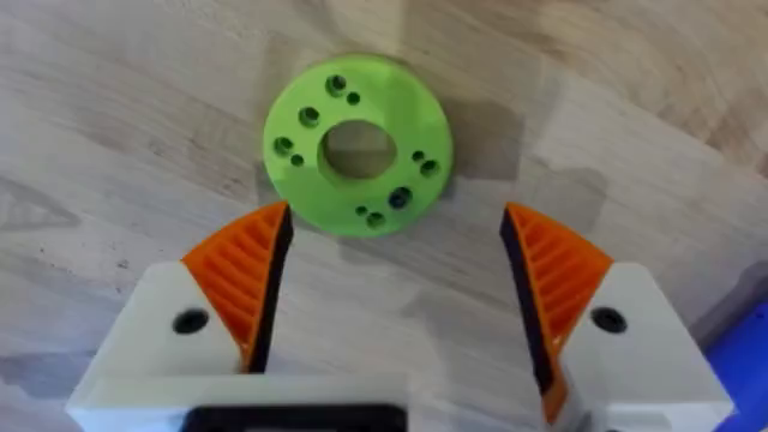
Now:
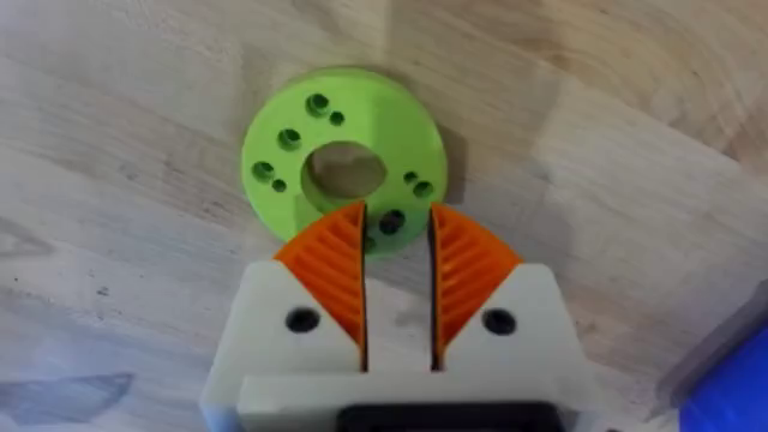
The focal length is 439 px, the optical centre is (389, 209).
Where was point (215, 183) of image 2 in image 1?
[236, 160]
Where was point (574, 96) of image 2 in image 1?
[570, 87]
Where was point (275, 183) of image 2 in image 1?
[293, 157]
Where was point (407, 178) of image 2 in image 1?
[415, 157]
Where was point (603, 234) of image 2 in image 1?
[596, 219]
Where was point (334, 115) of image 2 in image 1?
[350, 96]
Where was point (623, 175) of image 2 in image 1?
[615, 163]
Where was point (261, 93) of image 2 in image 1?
[283, 76]
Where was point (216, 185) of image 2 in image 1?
[237, 163]
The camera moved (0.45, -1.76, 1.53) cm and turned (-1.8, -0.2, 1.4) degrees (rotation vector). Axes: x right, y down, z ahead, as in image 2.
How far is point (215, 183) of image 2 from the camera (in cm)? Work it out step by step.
Same point in image 1: (236, 160)
Lens distortion: small
Without the rotation = (236, 160) rotated by (1.8, 0.2, -1.4) degrees = (236, 150)
Shift in y = 150 - 183 = -33 px
Pixels from centre = 150 - 209 = -59 px
Depth = (focal length · move down - pixels from centre · move ahead) / shift = (439 · (-1.76) - (-59) · 1.53) / (-33) = (-772.64 - (-90.27)) / (-33) = -682.37 / (-33) = 20.7 cm
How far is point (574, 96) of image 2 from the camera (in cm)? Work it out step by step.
Same point in image 1: (570, 87)
Lens distortion: small
Without the rotation = (570, 87) rotated by (1.8, 0.2, -1.4) degrees = (570, 67)
Shift in y = 67 - 96 = -29 px
Pixels from centre = 67 - 209 = -142 px
Depth = (focal length · move down - pixels from centre · move ahead) / shift = (439 · (-1.76) - (-142) · 1.53) / (-29) = (-772.64 - (-217.26)) / (-29) = -555.38 / (-29) = 19.2 cm
